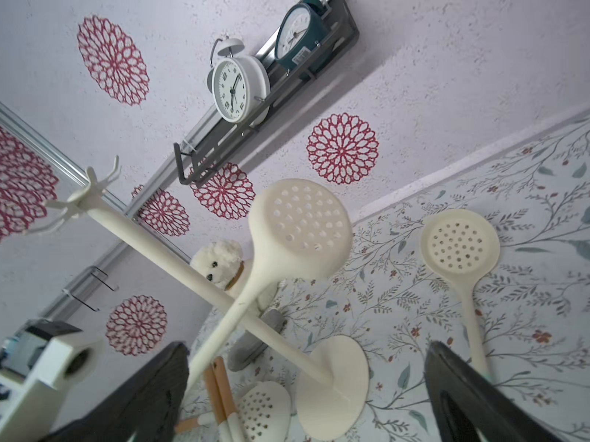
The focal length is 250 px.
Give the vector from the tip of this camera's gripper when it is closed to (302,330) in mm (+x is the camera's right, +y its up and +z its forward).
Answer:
(13, -167, 432)

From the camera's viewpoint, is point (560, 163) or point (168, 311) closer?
point (560, 163)

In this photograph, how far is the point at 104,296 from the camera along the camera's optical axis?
2.587 feet

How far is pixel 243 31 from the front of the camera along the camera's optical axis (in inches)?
19.14

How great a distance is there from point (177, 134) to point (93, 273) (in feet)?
1.556

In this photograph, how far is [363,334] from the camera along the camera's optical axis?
419mm

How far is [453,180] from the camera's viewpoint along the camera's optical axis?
0.506m

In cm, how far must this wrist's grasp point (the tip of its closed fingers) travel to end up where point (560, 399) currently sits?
29.8

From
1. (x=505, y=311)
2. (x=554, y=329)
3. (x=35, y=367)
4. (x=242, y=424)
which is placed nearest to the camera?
(x=35, y=367)

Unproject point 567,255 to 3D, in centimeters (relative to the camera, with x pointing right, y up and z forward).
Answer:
(33.5, -3.9, 28.8)

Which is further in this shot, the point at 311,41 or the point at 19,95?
the point at 19,95

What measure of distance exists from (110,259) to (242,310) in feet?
2.684

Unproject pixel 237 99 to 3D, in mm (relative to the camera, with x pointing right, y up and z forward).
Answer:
(-105, 210, 460)

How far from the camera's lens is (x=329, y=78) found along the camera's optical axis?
503mm

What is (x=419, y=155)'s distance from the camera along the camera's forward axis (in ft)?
1.815

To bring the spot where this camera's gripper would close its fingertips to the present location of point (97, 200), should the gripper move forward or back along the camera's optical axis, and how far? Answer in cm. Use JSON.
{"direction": "forward", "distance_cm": 16.2}

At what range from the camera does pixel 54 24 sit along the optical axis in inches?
22.45

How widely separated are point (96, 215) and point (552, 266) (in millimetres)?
522

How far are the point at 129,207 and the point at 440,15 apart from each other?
96.7 cm

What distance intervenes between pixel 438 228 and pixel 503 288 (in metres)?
0.150

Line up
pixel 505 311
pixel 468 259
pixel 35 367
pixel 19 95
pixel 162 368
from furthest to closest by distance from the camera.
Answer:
pixel 19 95, pixel 468 259, pixel 505 311, pixel 35 367, pixel 162 368

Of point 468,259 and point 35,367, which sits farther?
point 468,259

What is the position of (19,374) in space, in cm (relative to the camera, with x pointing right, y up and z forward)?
(-20.5, -10.7, 19.7)

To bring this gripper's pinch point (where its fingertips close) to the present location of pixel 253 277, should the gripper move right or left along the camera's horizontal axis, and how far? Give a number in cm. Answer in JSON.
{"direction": "left", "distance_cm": 4.0}

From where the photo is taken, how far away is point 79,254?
0.786 meters

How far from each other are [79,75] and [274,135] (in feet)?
1.652

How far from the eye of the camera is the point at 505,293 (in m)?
0.310
